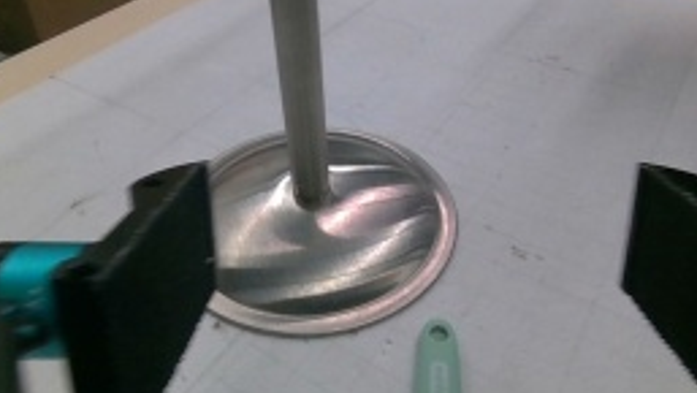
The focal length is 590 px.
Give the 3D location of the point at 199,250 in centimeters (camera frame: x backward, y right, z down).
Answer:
(-9.6, -2.4, 0.9)

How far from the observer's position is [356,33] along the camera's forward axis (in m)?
0.46

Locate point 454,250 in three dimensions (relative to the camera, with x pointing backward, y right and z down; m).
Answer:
(-0.291, 0.052, 0.026)

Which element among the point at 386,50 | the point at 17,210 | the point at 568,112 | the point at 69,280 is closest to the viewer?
the point at 69,280

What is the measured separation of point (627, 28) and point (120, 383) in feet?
1.63

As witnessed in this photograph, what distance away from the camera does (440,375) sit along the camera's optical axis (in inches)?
9.36

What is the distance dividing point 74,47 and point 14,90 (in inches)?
2.60

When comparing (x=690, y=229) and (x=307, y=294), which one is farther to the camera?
(x=307, y=294)

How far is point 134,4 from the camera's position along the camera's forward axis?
1.703 feet

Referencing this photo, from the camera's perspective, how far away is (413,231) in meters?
0.29

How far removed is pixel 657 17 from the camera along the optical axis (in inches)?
18.84

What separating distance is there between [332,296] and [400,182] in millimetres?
83

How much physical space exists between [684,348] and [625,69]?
15.08 inches

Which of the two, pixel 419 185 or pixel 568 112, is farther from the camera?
pixel 568 112

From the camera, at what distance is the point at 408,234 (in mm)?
291

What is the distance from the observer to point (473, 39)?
453 mm

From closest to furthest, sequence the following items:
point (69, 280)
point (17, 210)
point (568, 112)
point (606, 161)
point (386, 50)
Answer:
point (69, 280), point (17, 210), point (606, 161), point (568, 112), point (386, 50)

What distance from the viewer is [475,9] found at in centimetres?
49.5

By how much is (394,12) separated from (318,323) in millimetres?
322

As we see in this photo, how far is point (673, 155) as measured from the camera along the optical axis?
34.3 cm

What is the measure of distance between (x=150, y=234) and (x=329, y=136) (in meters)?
0.28

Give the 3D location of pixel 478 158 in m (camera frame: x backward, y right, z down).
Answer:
(-0.344, 0.077, -0.023)
